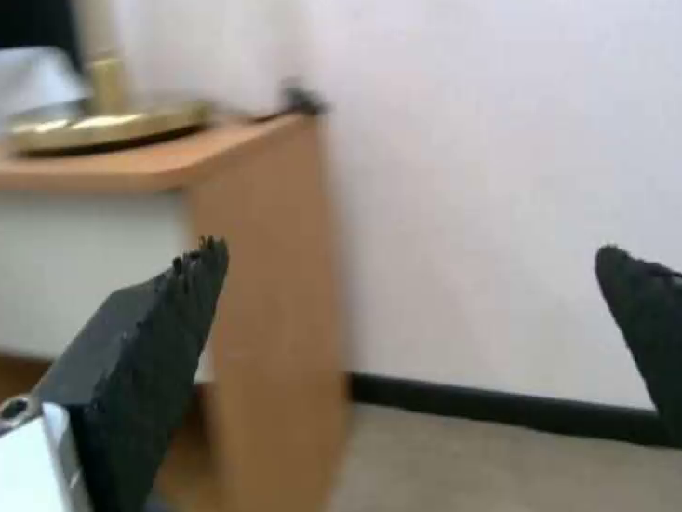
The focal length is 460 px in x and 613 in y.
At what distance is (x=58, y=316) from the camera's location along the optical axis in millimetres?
507

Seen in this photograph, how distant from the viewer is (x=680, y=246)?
62.4 cm

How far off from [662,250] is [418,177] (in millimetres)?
378

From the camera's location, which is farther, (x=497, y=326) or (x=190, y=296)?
(x=497, y=326)

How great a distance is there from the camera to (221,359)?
1.514ft

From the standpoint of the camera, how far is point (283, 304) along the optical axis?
57.4cm

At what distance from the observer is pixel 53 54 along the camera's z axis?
0.851 metres

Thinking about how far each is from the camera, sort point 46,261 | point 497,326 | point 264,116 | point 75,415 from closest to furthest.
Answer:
point 75,415 < point 46,261 < point 264,116 < point 497,326

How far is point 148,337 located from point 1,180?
474mm

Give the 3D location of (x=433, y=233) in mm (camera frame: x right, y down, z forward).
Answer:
(157, -29, 754)

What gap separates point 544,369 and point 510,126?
1.045 feet

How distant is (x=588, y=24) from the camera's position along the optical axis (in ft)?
1.957

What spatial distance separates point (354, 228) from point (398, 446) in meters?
0.298

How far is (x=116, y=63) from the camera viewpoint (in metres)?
0.575

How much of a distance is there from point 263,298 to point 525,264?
0.430m

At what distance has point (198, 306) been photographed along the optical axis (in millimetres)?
110

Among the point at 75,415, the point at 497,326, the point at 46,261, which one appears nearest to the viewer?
the point at 75,415

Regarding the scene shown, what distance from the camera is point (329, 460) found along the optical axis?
2.374 ft

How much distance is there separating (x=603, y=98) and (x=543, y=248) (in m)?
0.187

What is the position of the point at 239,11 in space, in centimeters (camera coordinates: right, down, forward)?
(-16.7, -30.6, 76.7)

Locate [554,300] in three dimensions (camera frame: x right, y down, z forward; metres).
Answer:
(0.351, 0.054, 0.711)

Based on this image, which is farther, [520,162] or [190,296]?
[520,162]
